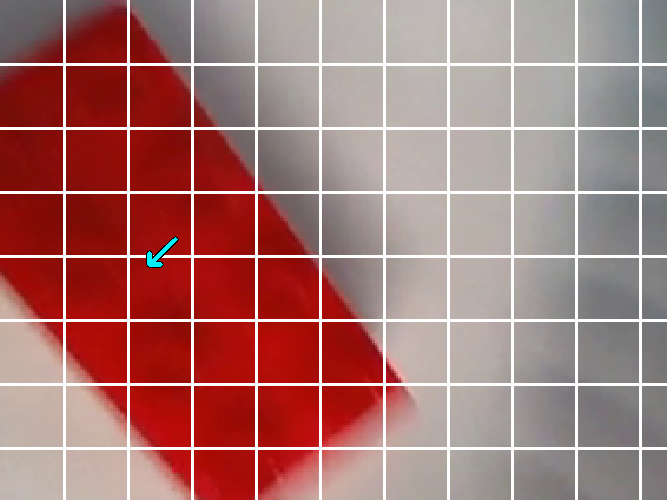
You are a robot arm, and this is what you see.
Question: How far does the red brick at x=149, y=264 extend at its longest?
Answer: 6.1 cm

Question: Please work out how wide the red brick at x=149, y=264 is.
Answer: 3.1 cm

